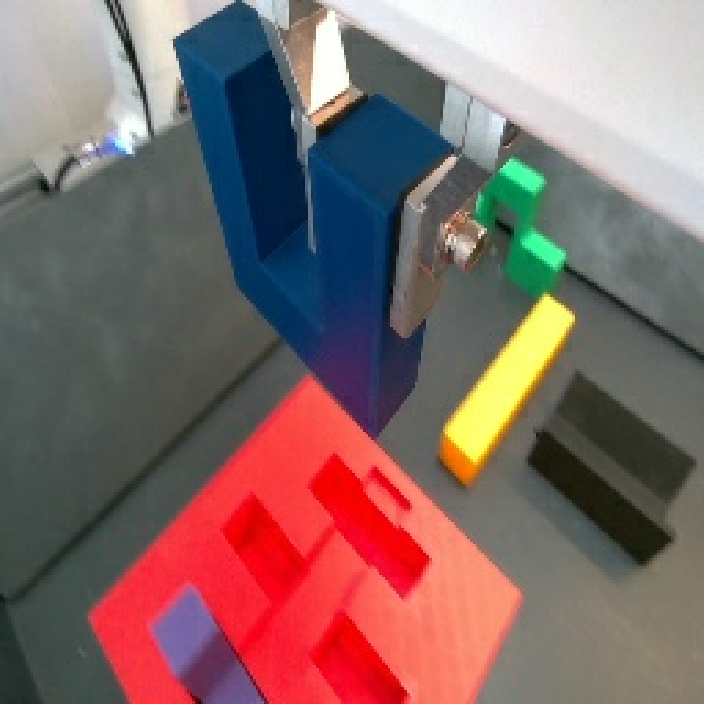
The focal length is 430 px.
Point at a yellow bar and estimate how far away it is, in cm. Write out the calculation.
Position in the image: (485, 416)
Opposite edges: (448, 468), (561, 306)
Apparent size = sqrt((561 - 448)**2 + (468 - 306)**2) = 198 px
True size ~ 20.1 cm
Depth = focal length * true size / apparent size = 430 * 20.1 / 198 = 43.7 cm
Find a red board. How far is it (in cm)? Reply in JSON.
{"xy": [325, 567], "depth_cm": 34.1}
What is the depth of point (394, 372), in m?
0.176
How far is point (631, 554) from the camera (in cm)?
38.8
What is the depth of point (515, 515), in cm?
40.9
